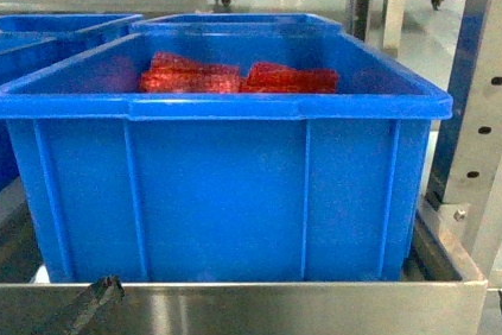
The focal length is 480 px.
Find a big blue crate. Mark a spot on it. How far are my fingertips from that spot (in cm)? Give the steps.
Where the fingertips would meet: pixel (308, 290), depth ~ 10.1 cm
Big blue crate: pixel (167, 187), depth ~ 36.9 cm
Ahead = object depth - fingertip depth = 36.9 - 10.1 = 26.8 cm
Right of the fingertips ~ -8.5 cm
Down from the fingertips ~ -1.9 cm
Straight-line distance = sqrt(ahead**2 + right**2 + down**2) = sqrt(26.8**2 + (-8.5)**2 + (-1.9)**2) = 28.2 cm
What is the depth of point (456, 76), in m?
0.471
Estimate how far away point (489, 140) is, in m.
0.467
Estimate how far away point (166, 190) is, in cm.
37.1
